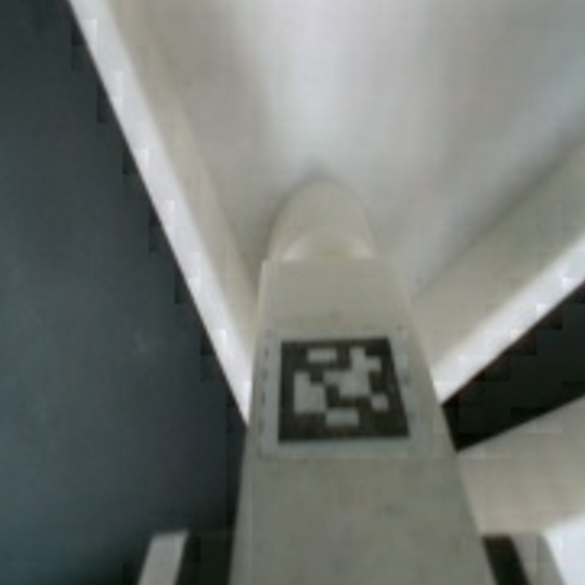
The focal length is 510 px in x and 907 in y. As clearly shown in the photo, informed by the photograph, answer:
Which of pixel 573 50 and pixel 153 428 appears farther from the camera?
pixel 153 428

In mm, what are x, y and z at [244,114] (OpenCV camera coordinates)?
(-14, -28, 143)

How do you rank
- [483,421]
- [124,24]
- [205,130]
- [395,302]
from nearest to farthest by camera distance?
[395,302]
[124,24]
[205,130]
[483,421]

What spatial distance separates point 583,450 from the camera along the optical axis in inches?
6.08

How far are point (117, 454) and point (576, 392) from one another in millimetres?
152

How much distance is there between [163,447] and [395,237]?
0.086 m

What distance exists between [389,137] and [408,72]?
0.011m

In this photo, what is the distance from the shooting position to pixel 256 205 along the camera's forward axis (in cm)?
14.9

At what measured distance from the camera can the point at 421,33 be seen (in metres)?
0.138

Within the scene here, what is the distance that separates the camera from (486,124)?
0.473 feet

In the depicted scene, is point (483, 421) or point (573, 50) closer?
point (573, 50)

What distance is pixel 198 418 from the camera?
16.9cm

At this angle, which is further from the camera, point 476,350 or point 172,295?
point 172,295

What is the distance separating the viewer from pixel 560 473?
6.00 inches

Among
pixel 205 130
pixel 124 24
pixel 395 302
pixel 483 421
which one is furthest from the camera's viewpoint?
pixel 483 421

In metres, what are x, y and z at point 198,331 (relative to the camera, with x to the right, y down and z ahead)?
(-0.030, 0.007, 0.162)

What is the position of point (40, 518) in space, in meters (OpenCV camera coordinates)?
(-0.086, 0.043, 0.178)

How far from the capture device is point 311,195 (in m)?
0.145

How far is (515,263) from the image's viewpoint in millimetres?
135

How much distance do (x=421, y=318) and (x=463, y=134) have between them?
3.2cm

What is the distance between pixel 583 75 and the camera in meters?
0.141

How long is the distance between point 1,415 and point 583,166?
0.182 metres

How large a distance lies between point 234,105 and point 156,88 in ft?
0.073
